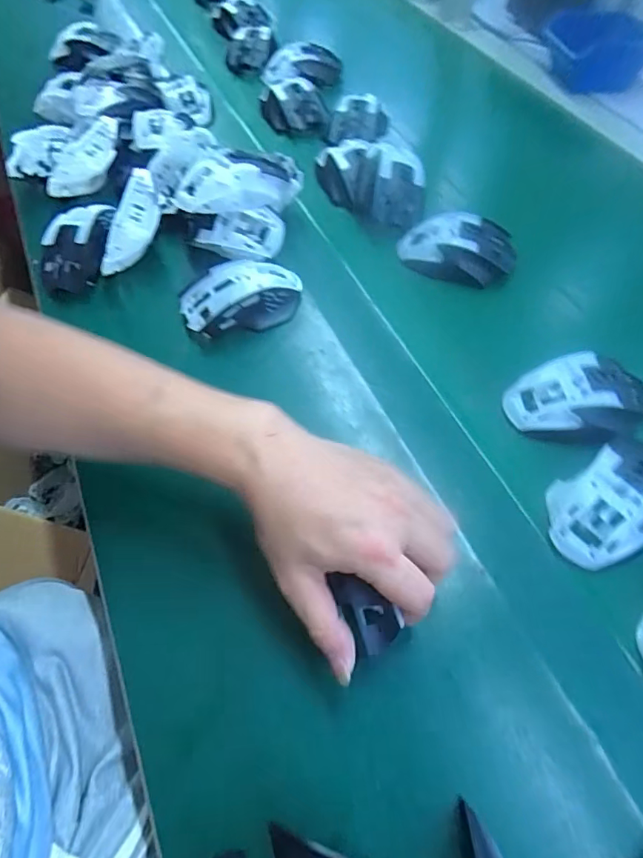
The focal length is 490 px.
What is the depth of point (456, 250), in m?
0.48
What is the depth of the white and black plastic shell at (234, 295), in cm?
46.1
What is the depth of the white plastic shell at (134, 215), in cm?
48.1
